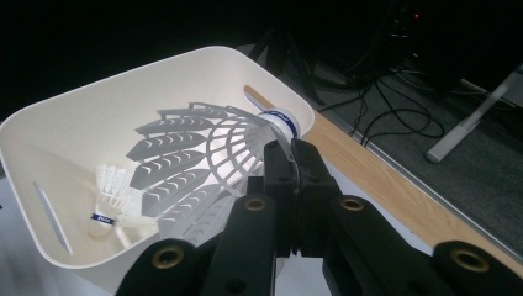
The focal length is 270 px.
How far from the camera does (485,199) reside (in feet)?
3.981

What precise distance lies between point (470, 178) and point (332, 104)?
2.509 ft

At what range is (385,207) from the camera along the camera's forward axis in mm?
413

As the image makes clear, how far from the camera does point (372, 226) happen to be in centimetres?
6.4

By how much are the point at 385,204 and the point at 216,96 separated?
1.013ft

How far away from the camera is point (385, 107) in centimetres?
157.0

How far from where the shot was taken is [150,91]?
32.5 centimetres

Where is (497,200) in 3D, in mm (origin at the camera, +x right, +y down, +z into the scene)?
(1087, 238, 1217)

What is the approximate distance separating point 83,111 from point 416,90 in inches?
74.18

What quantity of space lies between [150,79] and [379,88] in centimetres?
166.1

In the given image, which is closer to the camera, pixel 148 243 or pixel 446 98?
pixel 148 243

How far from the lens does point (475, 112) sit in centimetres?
140.1

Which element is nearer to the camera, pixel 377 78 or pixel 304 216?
pixel 304 216

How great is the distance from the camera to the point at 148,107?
13.26 inches

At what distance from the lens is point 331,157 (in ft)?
1.534

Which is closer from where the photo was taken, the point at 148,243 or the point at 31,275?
the point at 148,243

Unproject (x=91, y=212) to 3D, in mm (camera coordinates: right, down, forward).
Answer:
(-202, 77, 318)
